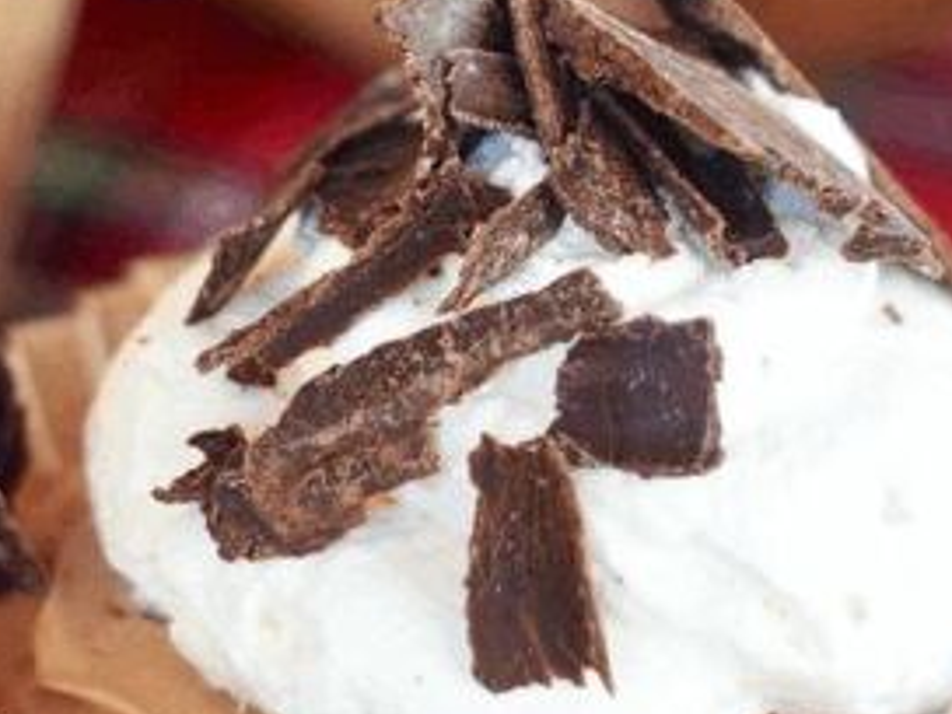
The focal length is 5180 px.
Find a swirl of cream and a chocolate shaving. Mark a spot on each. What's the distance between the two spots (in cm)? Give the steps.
Swirl of cream: pixel (677, 561), depth ≈ 24.0 cm
Chocolate shaving: pixel (369, 421), depth ≈ 23.9 cm
Difference in the image plane ≈ 1.6 cm
Depth difference = 24.0 - 23.9 = 0.1 cm
Total distance = √(difference in the image plane² + depth difference²) = √(1.6² + 0.1²) = 1.6 cm
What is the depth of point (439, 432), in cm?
24.1
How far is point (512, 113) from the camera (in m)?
0.244
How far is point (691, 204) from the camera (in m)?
0.244
